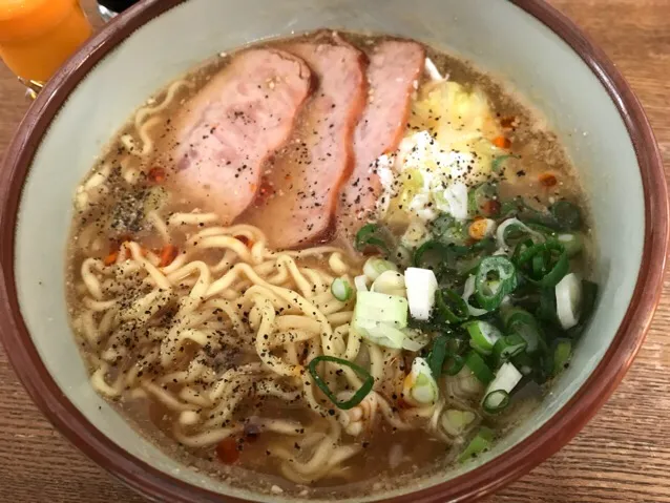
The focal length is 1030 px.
The image puts the chopped green onion seen at (328, 391) at a depth of 12 inches.
The white onion piece seen at (568, 300) lies at a distance from the chopped green onion seen at (328, 391) of about 3 inches.
The camera sees the sliced pork seen at (315, 149) at a depth of 14 inches.
The white onion piece seen at (568, 300) has a depth from the camera of 12 inches.
